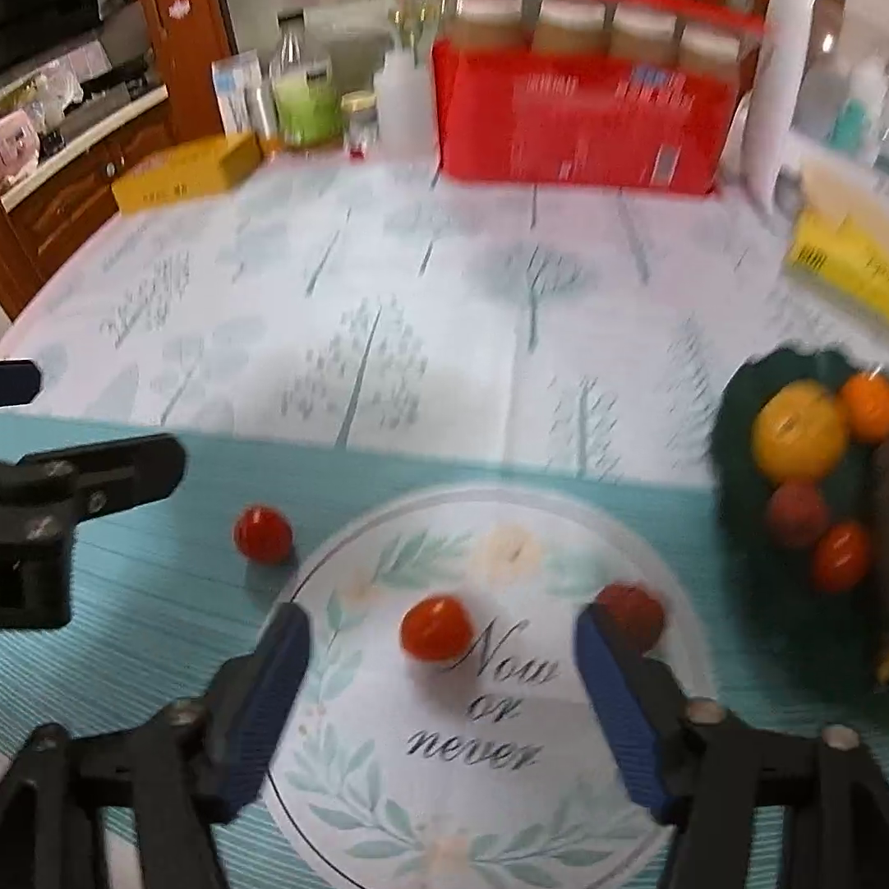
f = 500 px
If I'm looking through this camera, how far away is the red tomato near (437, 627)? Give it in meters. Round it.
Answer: It's roughly 0.18 meters from the lens.
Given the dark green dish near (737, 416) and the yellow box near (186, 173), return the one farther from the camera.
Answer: The yellow box is the more distant one.
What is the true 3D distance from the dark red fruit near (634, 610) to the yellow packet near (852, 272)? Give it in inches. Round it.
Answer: Straight line: 14 inches.
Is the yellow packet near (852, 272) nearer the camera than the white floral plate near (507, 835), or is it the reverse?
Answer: The white floral plate.
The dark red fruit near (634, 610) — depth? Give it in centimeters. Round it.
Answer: Roughly 18 centimeters.
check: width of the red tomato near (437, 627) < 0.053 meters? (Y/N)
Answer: Y
